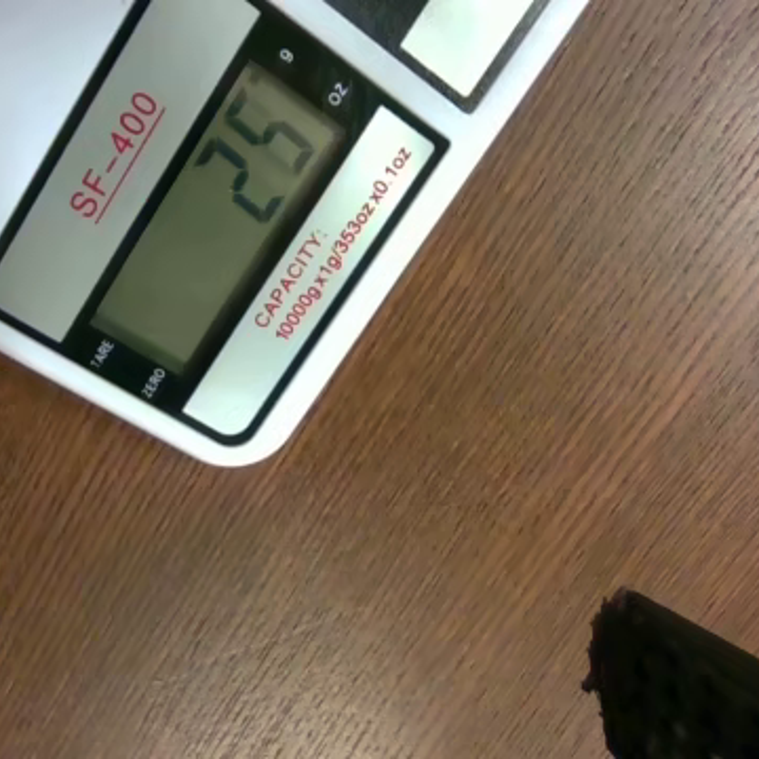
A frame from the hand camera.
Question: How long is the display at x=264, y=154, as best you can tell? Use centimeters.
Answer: 5.2 centimeters

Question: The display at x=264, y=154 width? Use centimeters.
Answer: 1.9 centimeters

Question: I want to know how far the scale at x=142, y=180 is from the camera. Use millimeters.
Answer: 115 millimeters

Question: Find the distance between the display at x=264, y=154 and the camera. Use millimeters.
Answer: 116 millimeters

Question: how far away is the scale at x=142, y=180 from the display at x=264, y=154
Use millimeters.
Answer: 21 millimeters

